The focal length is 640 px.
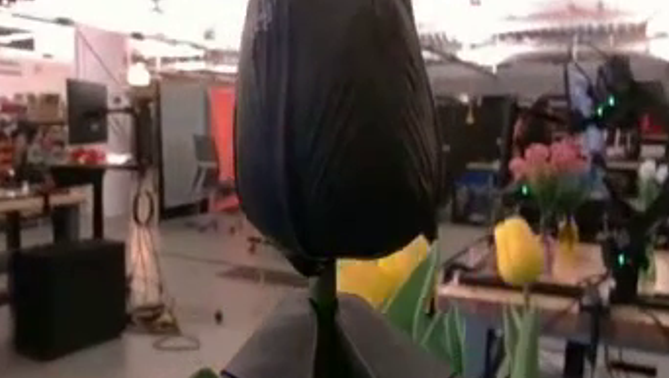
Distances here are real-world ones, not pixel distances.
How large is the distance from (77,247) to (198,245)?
2.860 m

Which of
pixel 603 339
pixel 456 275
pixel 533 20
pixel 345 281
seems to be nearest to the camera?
pixel 345 281

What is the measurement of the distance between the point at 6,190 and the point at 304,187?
3.914 meters

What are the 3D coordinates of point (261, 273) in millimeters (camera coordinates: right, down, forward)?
(-656, 743, 5533)

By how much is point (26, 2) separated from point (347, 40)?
5646 mm

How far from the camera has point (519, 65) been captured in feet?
17.351

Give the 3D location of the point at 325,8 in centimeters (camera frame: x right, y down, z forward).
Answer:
(-0.2, -2.6, 9.4)

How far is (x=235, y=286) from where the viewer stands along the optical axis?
199.75 inches

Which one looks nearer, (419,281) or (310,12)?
(310,12)

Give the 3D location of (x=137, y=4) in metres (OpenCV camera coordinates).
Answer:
(-1.664, -1.550, 5.258)

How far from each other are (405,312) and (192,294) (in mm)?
4603

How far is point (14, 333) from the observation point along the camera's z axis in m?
3.475

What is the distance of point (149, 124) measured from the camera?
5.273 meters

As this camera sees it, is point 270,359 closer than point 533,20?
Yes

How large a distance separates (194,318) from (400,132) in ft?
14.270

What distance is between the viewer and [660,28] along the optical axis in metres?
4.946

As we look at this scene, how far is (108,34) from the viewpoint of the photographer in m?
5.219

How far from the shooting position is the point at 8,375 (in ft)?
10.167

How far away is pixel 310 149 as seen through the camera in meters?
0.091

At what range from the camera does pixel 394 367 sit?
77 millimetres

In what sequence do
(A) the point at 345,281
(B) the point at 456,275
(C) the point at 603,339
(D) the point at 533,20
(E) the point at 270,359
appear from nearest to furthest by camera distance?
(E) the point at 270,359 < (A) the point at 345,281 < (C) the point at 603,339 < (B) the point at 456,275 < (D) the point at 533,20

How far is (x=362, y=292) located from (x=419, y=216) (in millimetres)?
281
